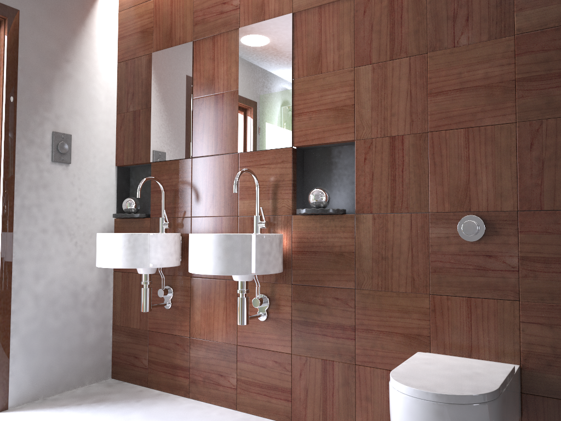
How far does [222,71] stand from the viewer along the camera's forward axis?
2517 millimetres

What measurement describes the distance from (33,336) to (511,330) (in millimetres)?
2244

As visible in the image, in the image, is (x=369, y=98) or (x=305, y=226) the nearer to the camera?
(x=369, y=98)

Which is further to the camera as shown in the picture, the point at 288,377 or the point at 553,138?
the point at 288,377

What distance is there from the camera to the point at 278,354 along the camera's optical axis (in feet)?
7.42

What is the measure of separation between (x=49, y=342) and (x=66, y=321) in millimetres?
136

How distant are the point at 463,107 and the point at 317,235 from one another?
0.80 meters

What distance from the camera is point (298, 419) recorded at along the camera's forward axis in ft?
7.18

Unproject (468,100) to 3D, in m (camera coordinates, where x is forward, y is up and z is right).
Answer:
(1.84, 0.42, 0.71)

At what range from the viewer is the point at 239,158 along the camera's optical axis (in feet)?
7.98

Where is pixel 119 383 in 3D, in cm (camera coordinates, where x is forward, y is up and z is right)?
(279, -100, -93)

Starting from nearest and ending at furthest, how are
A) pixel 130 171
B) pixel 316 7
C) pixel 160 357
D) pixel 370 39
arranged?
1. pixel 370 39
2. pixel 316 7
3. pixel 160 357
4. pixel 130 171

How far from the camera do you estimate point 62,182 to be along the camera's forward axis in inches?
104

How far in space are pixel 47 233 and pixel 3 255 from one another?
9.8 inches

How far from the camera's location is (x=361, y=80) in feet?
6.85

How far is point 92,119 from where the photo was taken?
282 centimetres

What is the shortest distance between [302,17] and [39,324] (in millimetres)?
2034

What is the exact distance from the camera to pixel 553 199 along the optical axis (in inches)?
65.5

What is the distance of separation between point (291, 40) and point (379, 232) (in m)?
1.00

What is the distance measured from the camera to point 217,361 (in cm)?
246

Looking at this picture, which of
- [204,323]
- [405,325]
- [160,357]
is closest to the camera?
[405,325]

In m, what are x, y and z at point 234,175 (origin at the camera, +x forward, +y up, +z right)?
(2.45, 0.18, -0.23)
